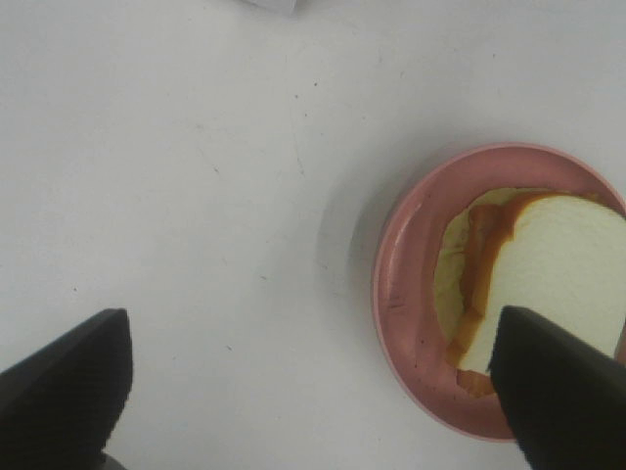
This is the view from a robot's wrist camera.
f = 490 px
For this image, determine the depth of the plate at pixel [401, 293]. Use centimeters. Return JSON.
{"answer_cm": 35.4}
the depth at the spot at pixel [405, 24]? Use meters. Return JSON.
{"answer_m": 0.366}
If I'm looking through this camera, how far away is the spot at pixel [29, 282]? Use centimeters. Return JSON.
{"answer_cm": 32.1}
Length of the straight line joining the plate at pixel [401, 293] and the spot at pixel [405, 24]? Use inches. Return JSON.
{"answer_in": 7.8}
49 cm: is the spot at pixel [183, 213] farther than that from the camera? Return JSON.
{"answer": false}
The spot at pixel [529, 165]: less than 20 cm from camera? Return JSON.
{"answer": false}
